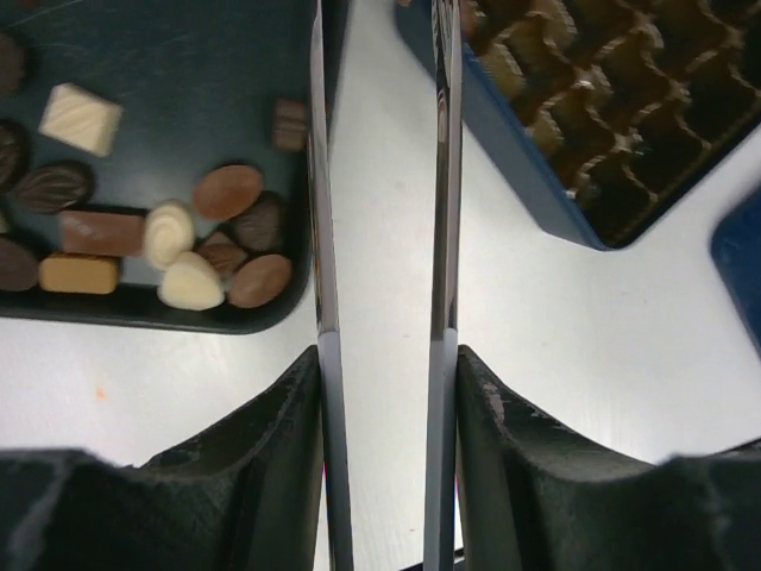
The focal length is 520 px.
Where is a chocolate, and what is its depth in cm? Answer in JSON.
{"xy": [57, 184], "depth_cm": 24.4}
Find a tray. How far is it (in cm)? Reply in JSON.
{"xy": [194, 62], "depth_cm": 25.7}
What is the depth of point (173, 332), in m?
0.293
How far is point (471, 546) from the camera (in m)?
0.101
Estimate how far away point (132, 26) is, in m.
0.246
